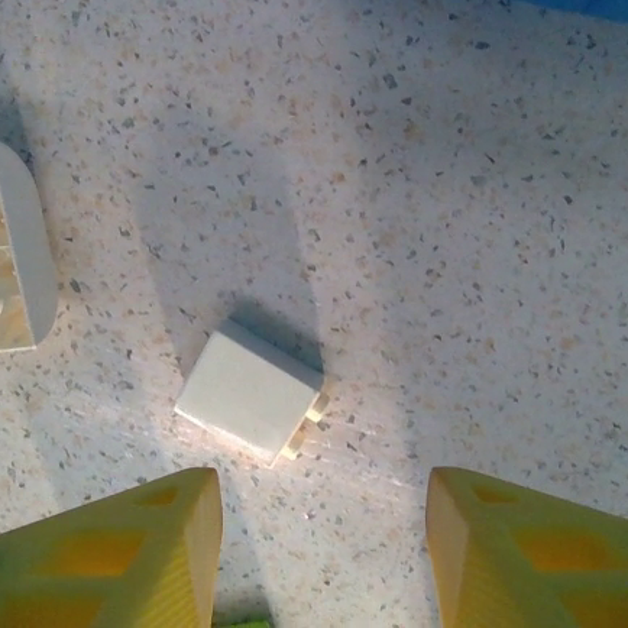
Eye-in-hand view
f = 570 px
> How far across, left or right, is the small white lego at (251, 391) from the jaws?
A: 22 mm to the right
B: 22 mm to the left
B
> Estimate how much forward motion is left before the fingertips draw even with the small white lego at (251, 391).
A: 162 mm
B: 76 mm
B
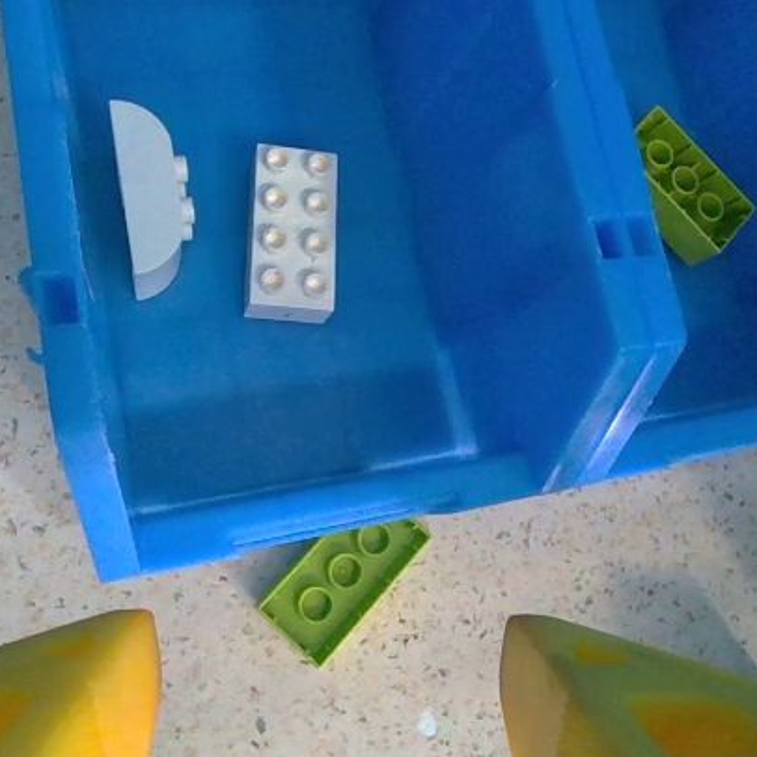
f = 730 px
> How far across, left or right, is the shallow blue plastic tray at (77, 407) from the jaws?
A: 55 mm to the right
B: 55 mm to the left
B
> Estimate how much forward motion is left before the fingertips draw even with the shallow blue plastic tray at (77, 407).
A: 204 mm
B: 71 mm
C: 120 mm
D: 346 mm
B
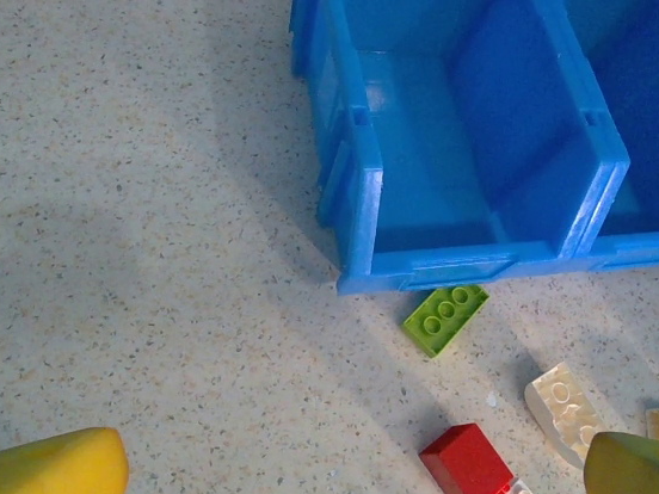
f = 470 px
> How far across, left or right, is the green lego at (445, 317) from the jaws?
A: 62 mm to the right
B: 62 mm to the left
A
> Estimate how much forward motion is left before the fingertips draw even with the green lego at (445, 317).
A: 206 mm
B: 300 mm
A
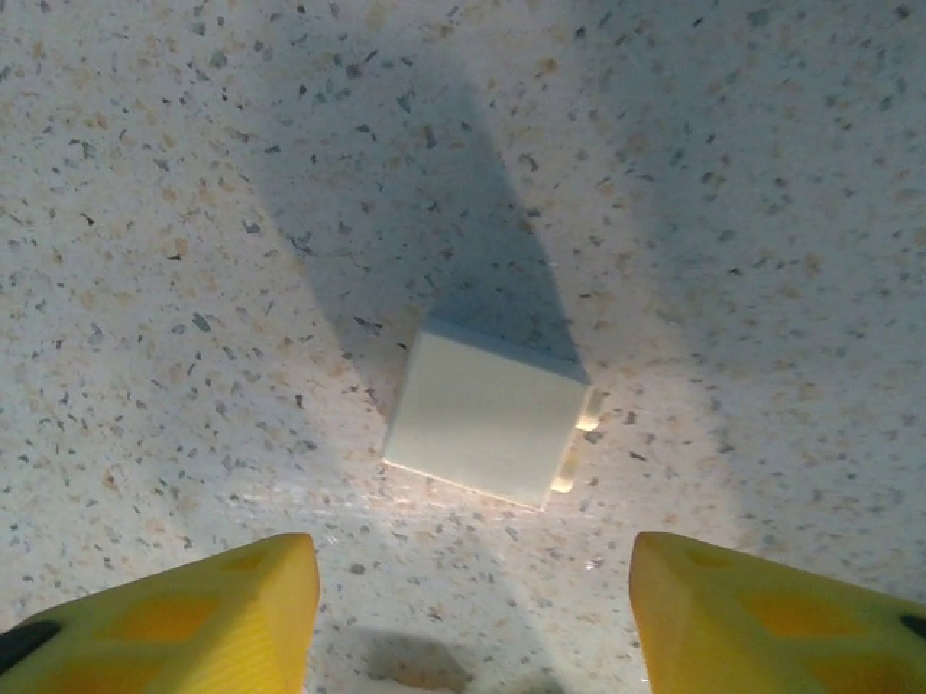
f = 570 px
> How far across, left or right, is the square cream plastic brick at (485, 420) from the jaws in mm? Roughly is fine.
3 mm to the right
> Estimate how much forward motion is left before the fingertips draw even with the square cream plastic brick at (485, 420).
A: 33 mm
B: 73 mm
A
